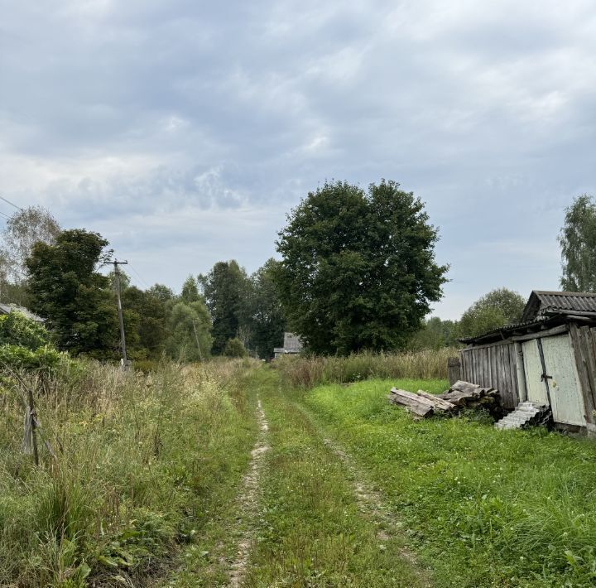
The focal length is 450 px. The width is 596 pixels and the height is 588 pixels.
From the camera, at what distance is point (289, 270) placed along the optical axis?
33.9 metres

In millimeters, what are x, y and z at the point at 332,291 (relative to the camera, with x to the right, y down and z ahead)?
(2466, -208, 32031)

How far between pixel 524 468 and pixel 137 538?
5312mm

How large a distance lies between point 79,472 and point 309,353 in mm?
31241

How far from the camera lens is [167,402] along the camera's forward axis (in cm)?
846

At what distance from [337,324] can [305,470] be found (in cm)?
2432

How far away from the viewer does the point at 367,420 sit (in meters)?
12.0

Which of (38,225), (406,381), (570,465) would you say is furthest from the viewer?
(38,225)

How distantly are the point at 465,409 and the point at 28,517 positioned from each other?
1030cm

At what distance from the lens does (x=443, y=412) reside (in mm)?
11430

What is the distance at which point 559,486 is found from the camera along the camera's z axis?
558 cm

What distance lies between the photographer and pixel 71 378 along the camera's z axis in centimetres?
926

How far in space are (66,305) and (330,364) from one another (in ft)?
57.5

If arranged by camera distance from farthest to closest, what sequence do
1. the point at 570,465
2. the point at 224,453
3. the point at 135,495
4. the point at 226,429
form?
the point at 226,429, the point at 224,453, the point at 570,465, the point at 135,495

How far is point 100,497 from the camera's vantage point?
14.4 ft

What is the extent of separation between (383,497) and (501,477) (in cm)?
161

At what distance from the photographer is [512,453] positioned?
7555 millimetres

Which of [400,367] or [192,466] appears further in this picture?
[400,367]

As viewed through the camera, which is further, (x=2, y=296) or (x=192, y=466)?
(x=2, y=296)

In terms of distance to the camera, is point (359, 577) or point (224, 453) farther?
point (224, 453)

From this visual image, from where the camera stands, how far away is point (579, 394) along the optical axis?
8.72 metres

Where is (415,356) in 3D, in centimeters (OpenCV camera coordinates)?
(569, 304, 2167)

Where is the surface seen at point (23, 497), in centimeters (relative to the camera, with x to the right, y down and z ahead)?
(-260, 192, 422)
